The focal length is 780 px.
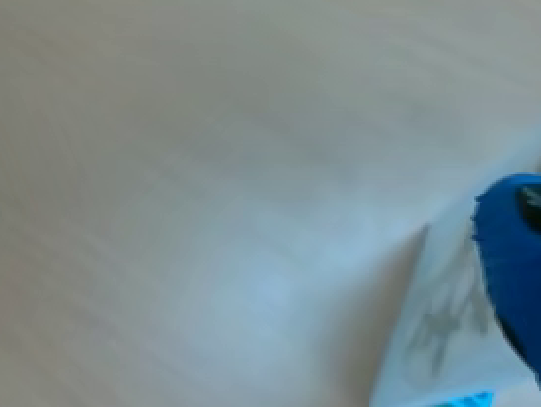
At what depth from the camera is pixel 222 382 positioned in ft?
0.961

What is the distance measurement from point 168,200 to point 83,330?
0.063m

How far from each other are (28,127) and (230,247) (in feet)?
0.321

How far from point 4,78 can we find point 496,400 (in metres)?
0.243

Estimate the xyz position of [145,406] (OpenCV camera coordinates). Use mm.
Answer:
(-46, 74, 285)

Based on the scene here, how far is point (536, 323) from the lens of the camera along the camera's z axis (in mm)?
96

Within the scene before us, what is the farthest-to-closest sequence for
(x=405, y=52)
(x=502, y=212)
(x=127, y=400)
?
(x=405, y=52) > (x=127, y=400) > (x=502, y=212)

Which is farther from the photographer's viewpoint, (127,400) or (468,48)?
(468,48)

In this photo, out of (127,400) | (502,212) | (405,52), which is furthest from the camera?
(405,52)

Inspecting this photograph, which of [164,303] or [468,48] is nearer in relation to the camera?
[164,303]

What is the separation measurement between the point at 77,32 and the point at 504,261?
279mm

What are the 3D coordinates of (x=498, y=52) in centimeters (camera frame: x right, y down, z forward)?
(11.4, -7.6, 38.7)

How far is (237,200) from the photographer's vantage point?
1.062 ft

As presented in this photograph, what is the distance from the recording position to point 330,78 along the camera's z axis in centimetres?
36.1

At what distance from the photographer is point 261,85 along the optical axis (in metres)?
0.351

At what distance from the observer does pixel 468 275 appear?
0.260 m

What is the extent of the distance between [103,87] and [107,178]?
43mm

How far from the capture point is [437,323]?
26.8cm

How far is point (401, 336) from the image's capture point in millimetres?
301

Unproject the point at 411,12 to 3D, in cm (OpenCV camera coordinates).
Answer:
(7.1, -9.6, 38.7)

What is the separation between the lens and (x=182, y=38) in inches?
13.87

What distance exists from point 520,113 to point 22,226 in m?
0.235

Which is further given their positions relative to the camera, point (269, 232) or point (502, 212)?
point (269, 232)
